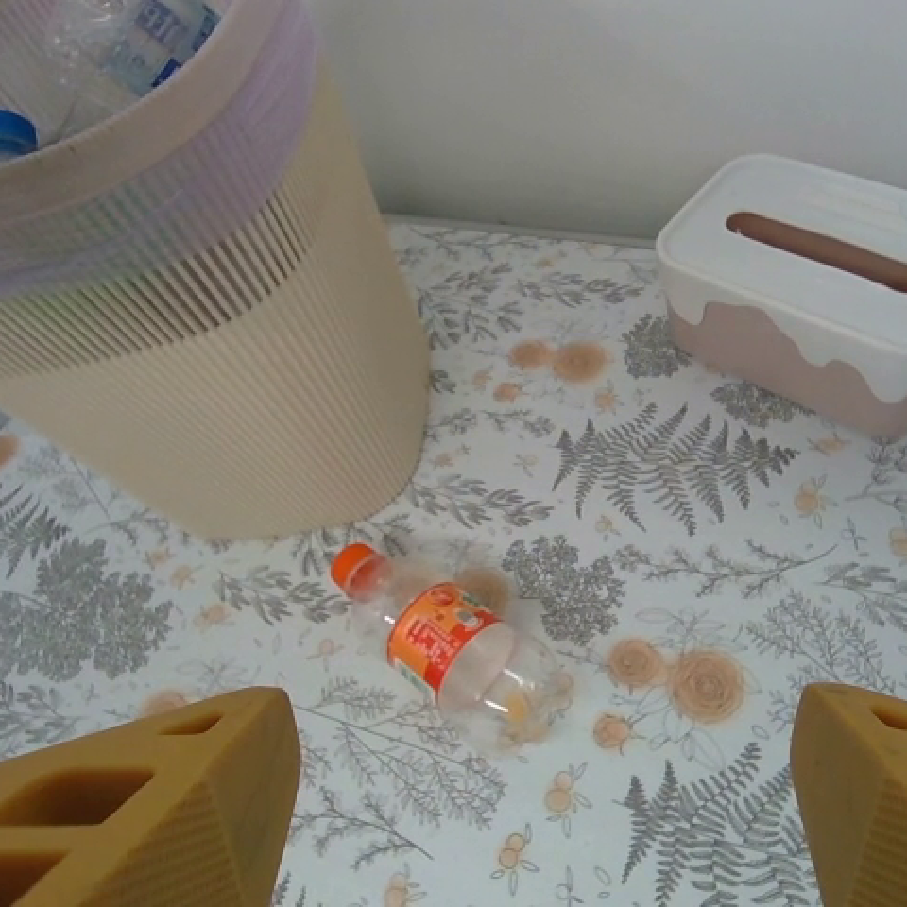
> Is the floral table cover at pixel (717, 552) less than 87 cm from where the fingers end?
yes
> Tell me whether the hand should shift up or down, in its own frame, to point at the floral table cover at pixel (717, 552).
down
